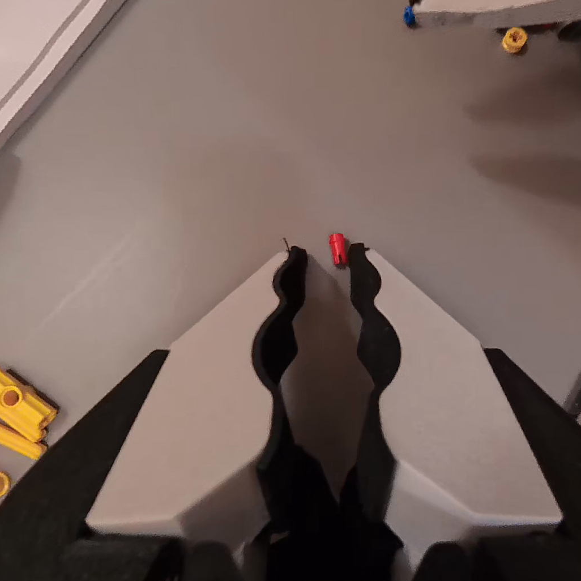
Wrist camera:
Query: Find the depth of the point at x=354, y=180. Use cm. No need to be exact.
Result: about 16 cm
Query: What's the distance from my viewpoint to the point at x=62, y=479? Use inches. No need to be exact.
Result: about 3 in
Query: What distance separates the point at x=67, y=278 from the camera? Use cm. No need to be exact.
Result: about 16 cm
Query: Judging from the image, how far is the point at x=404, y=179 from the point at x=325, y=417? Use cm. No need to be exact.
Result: about 8 cm
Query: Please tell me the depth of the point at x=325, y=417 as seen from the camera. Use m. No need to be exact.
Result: about 0.14 m
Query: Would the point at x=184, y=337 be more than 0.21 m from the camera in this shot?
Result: no
